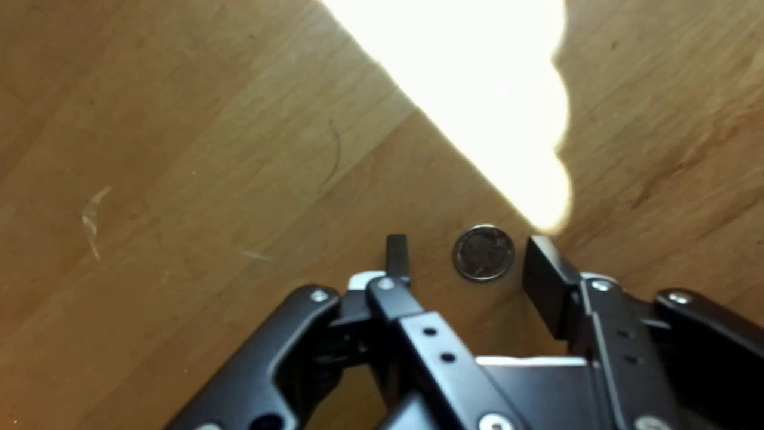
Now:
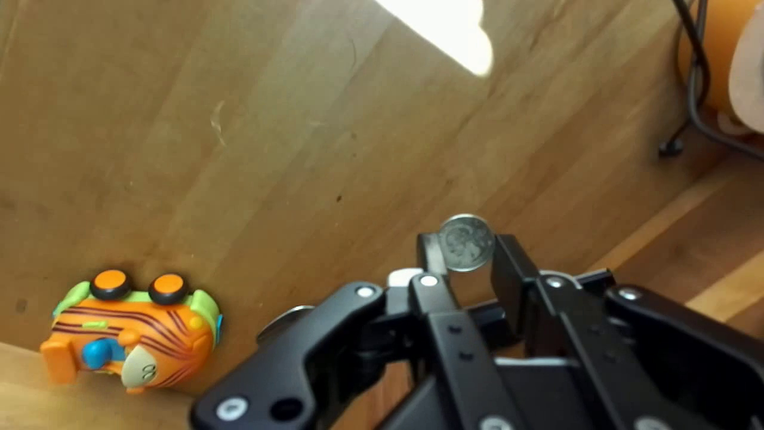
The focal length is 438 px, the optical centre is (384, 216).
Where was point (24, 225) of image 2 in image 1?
out of view
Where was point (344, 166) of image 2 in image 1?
hidden
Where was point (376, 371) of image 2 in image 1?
on the gripper
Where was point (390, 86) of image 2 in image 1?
[388, 219]
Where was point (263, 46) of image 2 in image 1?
[188, 114]
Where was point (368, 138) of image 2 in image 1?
hidden
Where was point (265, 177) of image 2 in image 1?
[157, 321]
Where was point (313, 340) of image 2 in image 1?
on the gripper
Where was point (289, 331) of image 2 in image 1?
on the gripper
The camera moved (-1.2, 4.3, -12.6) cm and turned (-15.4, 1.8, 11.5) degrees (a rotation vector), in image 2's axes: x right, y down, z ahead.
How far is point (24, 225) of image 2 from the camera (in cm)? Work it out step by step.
In image 1: out of view, so can't triangulate
Depth ≈ 33.3 cm
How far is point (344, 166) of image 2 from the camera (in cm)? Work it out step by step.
In image 1: hidden, so can't triangulate
Depth ≈ 32.3 cm
